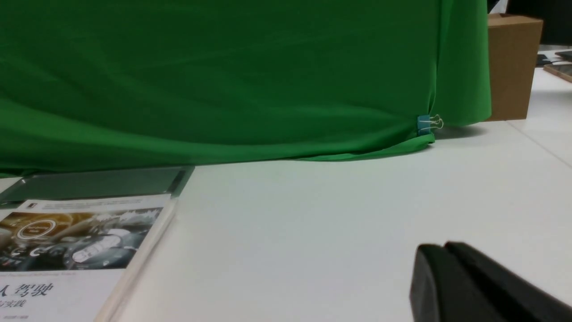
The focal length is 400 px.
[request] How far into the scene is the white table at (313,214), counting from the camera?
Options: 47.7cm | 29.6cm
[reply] 47.7cm
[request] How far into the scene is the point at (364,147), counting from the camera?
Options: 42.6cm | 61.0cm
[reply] 61.0cm
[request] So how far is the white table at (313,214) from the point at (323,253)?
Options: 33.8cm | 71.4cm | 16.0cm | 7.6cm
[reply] 7.6cm
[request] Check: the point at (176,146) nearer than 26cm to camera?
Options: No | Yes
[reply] No
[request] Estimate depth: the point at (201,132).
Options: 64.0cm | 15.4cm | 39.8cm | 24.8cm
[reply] 64.0cm
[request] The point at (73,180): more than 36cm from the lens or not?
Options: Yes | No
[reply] Yes
